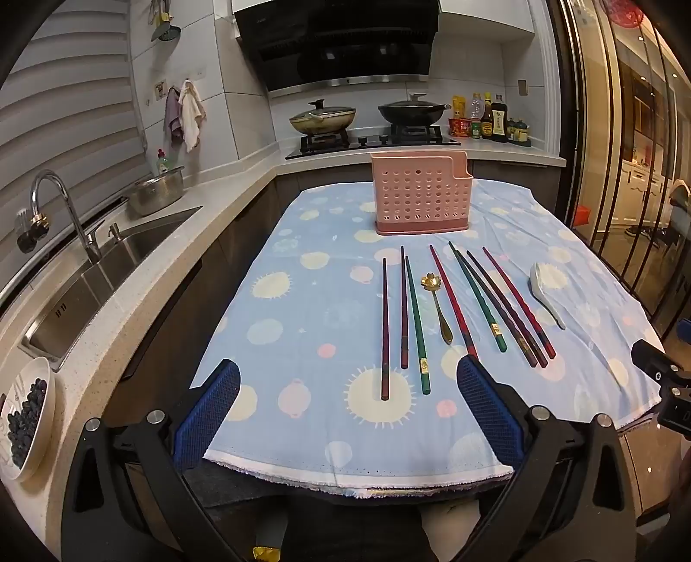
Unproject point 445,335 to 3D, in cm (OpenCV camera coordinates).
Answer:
(11.1, 6.1, 27.9)

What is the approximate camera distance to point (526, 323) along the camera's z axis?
0.27 meters

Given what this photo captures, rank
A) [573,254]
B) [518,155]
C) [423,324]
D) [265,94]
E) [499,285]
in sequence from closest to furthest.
[423,324] → [499,285] → [573,254] → [518,155] → [265,94]

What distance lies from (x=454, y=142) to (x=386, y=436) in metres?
1.17

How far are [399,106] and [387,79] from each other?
352mm

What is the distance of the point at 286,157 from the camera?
1018 mm

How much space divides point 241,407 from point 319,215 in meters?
0.45

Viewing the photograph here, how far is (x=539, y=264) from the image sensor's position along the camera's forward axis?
1.173 feet

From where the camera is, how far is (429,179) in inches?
16.46

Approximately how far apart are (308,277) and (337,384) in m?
0.19

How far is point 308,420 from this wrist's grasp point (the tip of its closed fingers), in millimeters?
135

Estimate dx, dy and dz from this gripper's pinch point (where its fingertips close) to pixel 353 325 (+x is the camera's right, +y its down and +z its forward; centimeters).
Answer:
(0.8, 1.8, 18.2)

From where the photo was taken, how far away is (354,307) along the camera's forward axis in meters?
0.34

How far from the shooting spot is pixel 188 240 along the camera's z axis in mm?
450

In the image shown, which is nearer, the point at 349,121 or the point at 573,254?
the point at 573,254

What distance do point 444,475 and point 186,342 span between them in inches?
17.88

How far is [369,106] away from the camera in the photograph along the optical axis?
1.26 metres

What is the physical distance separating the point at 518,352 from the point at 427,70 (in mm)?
1471

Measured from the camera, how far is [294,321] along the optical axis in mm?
330

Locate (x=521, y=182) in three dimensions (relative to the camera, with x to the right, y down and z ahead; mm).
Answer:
(778, -433, 933)

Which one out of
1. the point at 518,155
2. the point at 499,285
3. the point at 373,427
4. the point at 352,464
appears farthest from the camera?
the point at 518,155

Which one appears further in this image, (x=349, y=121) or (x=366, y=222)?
(x=349, y=121)

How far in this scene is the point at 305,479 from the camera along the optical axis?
0.17 m

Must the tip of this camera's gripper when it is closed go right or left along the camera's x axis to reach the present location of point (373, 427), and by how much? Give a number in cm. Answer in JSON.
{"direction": "right", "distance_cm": 2.4}

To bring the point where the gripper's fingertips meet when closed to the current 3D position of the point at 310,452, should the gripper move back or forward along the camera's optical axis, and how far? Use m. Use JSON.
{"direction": "forward", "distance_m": 0.063}

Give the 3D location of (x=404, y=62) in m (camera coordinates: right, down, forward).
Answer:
(0.305, -1.133, 1.014)

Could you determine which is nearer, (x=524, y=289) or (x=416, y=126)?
(x=524, y=289)
